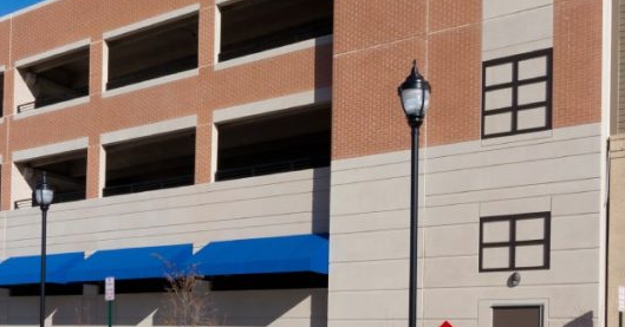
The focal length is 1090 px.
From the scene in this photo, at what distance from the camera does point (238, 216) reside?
29.9 m

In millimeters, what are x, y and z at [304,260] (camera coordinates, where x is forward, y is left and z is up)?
(26356, 204, -2329)

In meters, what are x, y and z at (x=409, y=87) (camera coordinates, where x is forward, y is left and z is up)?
(17.49, -1.54, 1.20)

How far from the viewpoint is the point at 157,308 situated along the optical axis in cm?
3122

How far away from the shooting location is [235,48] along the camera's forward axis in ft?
116

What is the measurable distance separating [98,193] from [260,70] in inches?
304

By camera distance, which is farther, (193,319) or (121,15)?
(121,15)

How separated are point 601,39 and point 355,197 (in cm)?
696

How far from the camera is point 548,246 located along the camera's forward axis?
22.9 metres

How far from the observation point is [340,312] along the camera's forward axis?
2620 centimetres

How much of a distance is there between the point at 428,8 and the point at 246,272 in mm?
7944

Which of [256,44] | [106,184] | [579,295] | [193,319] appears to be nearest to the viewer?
[579,295]

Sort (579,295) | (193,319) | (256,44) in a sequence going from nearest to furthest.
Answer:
(579,295) → (193,319) → (256,44)

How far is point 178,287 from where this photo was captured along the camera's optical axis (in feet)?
97.1

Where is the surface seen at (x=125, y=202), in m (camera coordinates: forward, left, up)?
(33.16, 5.70, -1.19)

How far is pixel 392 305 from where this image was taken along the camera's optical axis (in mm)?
25180

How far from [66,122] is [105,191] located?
164 inches

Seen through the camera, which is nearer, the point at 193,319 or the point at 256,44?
the point at 193,319

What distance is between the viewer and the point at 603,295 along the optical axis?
22308 mm

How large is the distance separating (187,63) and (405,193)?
1372cm

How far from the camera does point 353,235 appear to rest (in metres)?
26.2

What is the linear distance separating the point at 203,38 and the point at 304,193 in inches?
243

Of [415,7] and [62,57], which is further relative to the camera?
[62,57]
